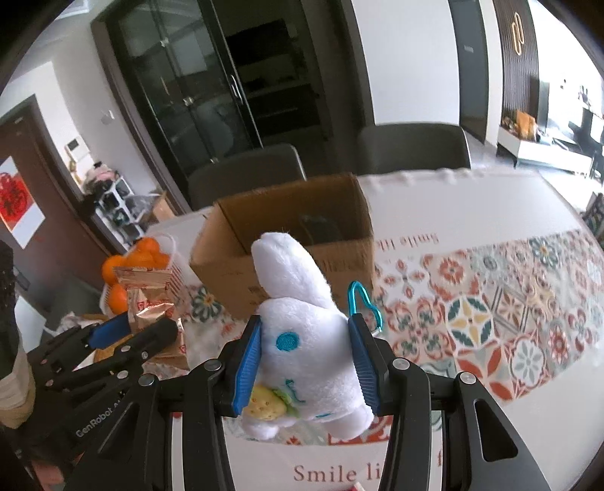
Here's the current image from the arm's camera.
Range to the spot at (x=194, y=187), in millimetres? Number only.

651

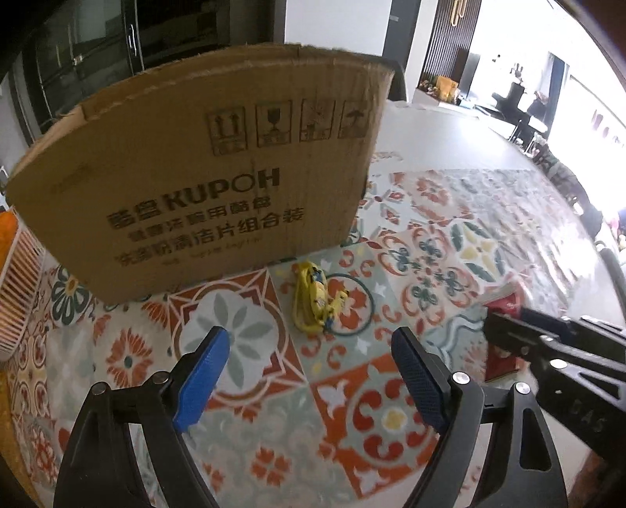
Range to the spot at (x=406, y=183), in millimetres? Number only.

278

